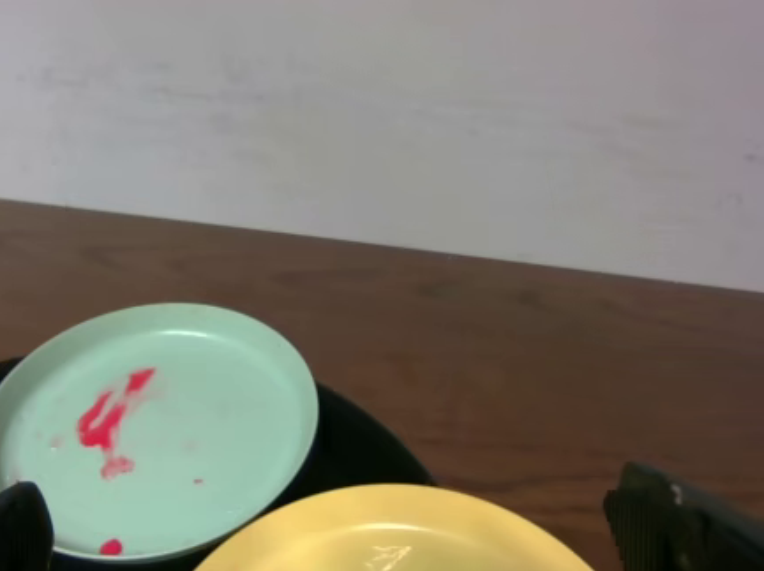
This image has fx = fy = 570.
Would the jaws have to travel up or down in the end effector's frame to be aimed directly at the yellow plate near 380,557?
down
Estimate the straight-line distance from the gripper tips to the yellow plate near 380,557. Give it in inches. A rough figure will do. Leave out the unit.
7
